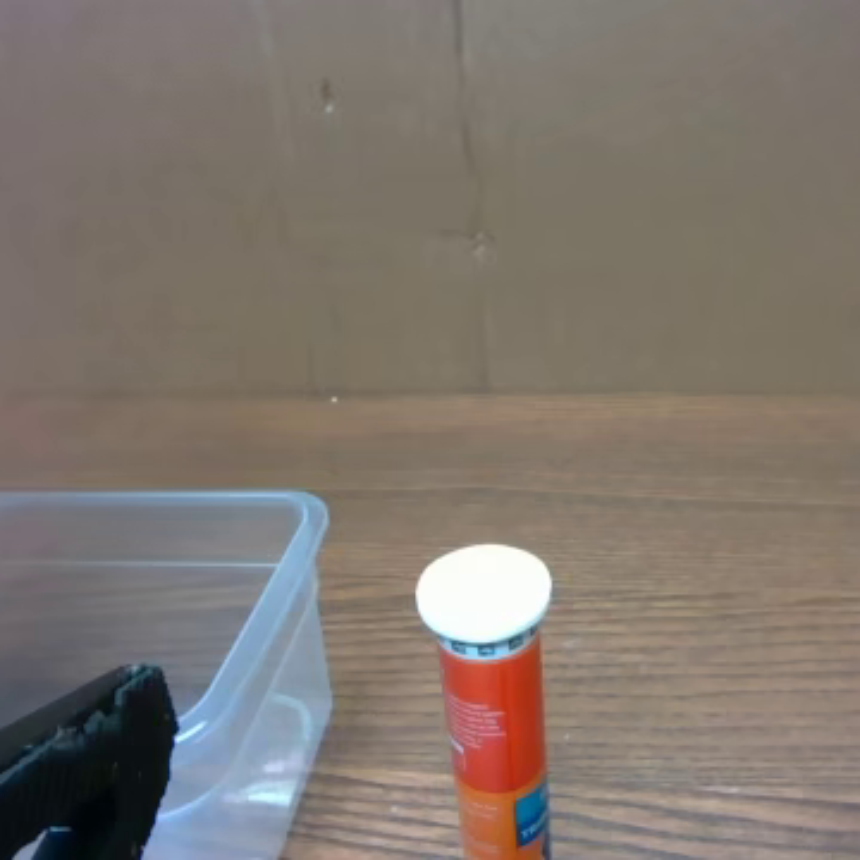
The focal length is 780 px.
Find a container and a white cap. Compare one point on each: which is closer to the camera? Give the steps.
Container: pixel (118, 576), depth ≈ 34.0 cm
White cap: pixel (483, 586), depth ≈ 19.9 cm
Comparison: 19.9 < 34.0
Answer: white cap
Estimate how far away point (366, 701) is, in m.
0.345
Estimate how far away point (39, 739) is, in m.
0.073
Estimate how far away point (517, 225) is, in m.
0.580
